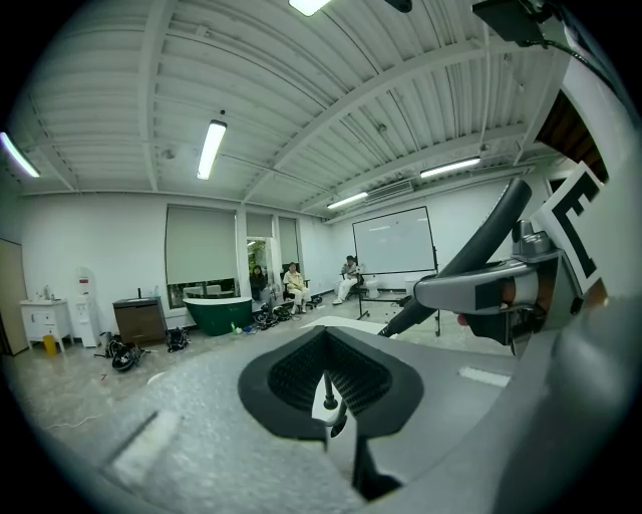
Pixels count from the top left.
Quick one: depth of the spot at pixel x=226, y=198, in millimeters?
2787
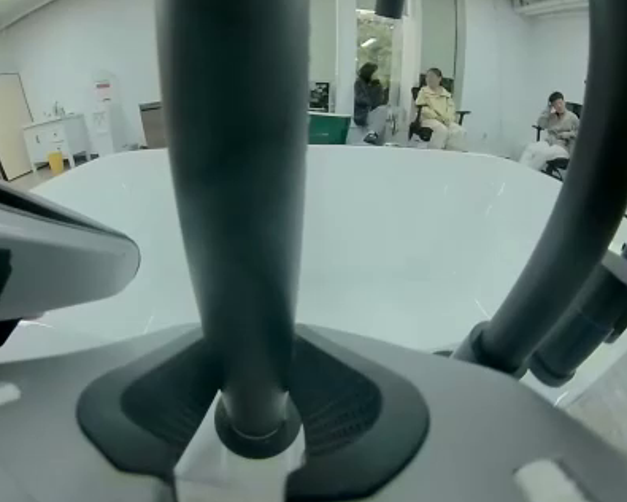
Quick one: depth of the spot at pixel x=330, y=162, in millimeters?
706
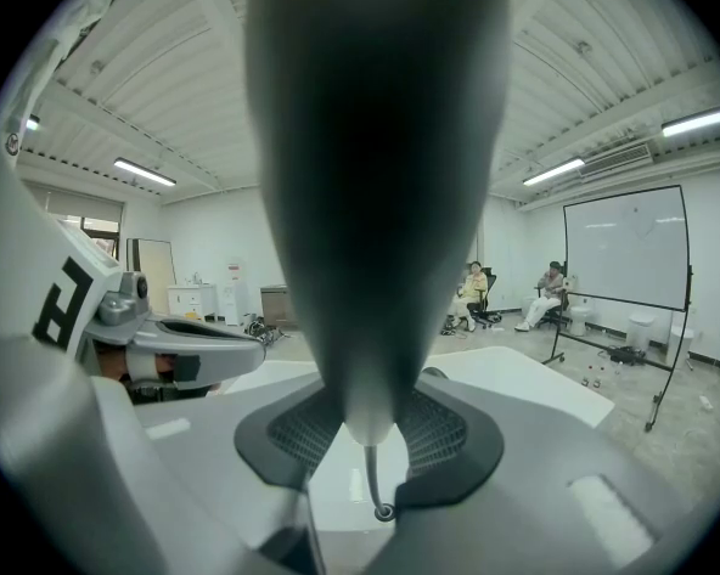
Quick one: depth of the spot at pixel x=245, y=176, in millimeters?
2919
